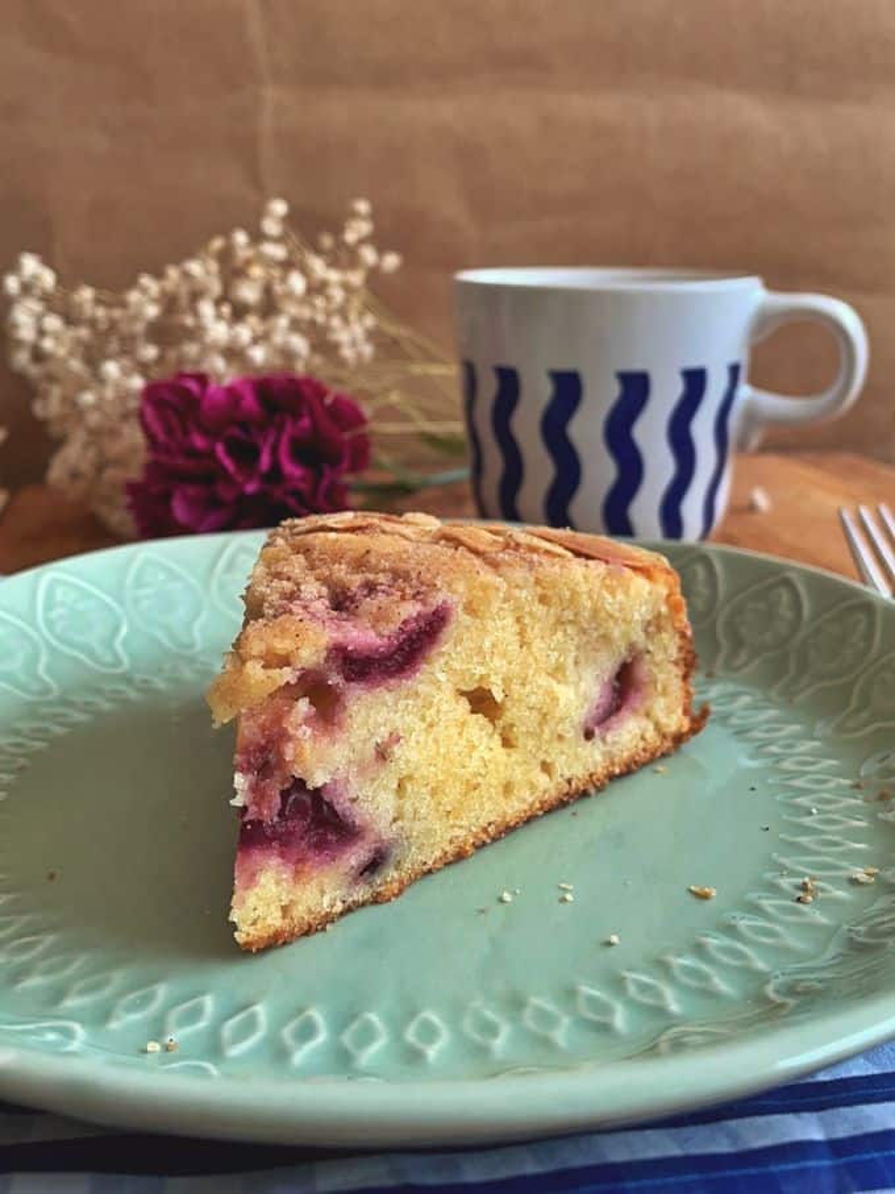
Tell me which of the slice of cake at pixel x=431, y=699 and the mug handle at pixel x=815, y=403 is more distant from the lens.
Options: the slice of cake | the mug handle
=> the mug handle
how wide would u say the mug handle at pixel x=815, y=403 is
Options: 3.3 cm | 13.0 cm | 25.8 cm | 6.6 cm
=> 3.3 cm
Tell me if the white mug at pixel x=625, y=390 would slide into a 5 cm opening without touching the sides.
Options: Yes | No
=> No
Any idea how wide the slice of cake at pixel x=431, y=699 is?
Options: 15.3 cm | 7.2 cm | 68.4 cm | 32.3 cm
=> 7.2 cm
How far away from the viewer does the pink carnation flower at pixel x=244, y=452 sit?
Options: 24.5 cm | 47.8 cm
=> 47.8 cm
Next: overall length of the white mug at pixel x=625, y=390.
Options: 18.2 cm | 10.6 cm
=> 10.6 cm
